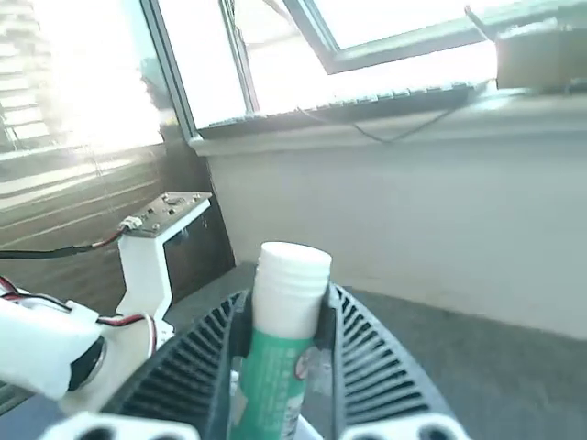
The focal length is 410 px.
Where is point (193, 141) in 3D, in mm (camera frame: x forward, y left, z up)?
(771, 207, 147)

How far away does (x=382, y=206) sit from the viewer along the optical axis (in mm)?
597

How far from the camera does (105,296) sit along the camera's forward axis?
0.706m

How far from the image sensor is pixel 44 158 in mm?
627

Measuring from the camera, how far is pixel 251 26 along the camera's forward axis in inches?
35.35

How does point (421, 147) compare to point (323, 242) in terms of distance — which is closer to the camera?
point (421, 147)

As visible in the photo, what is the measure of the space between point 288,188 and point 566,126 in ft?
1.368

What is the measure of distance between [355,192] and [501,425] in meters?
0.345

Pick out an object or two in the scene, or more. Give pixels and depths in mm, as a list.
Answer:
- glue stick [285,316]: 119 mm

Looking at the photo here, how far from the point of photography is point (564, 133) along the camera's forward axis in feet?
1.368

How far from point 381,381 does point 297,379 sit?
0.040 meters

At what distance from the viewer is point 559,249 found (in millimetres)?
467

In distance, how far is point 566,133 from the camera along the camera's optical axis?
0.416m

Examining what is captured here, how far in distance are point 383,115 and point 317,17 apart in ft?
1.847

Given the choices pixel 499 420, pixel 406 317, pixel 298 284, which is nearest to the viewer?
pixel 298 284

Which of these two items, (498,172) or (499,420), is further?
(498,172)

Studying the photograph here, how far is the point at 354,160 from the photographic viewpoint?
0.593m

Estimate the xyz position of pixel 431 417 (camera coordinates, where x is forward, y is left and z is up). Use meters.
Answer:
(0.077, -0.023, -0.037)
